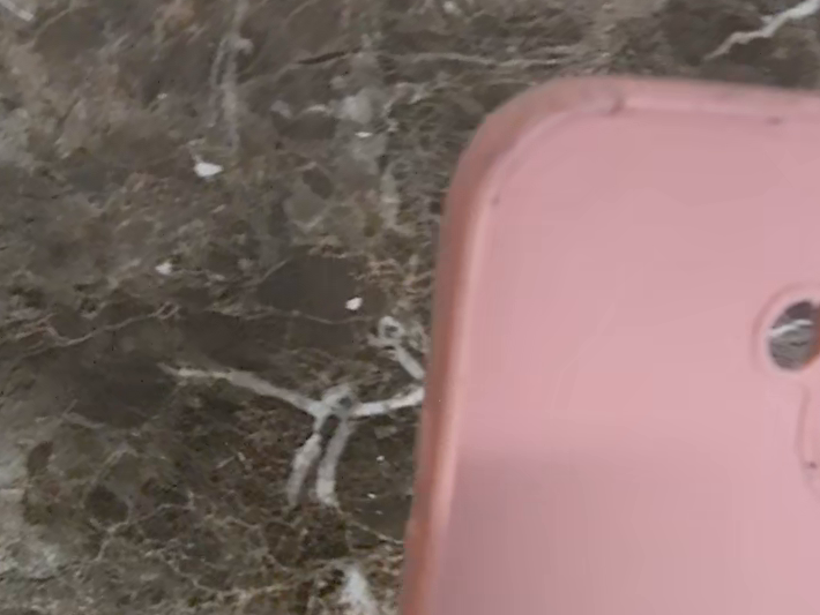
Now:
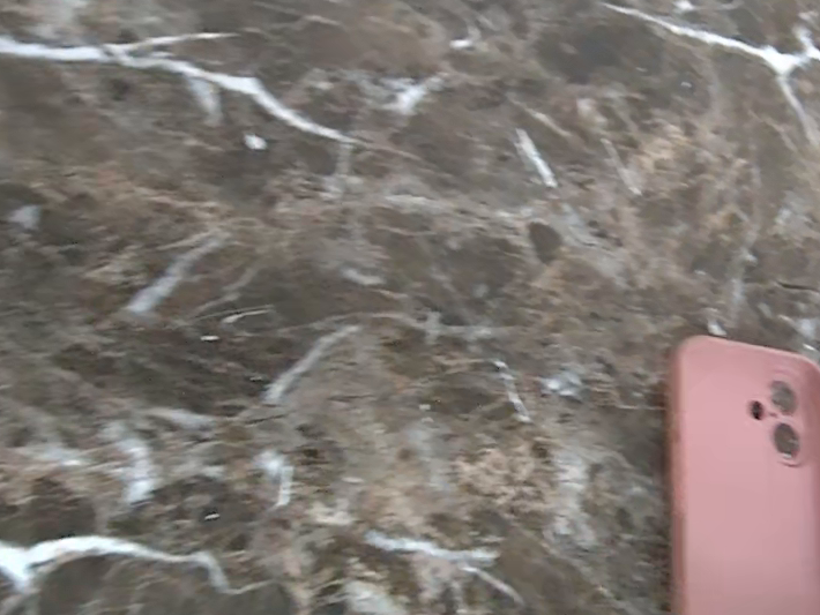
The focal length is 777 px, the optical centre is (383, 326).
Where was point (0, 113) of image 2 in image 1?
out of view
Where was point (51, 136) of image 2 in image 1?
out of view
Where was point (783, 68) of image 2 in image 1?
out of view
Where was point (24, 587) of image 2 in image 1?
out of view
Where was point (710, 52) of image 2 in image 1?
out of view
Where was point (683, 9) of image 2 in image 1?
out of view
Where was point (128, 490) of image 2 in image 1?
out of view
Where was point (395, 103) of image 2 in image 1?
out of view
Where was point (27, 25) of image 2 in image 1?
out of view
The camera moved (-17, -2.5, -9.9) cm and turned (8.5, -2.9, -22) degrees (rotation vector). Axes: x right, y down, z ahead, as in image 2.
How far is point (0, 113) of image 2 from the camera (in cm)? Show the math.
Match in image 1: out of view, so can't triangulate
Depth by eye ≈ 26.3 cm
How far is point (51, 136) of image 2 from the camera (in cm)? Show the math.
Match in image 1: out of view, so can't triangulate
Depth by eye ≈ 26.6 cm
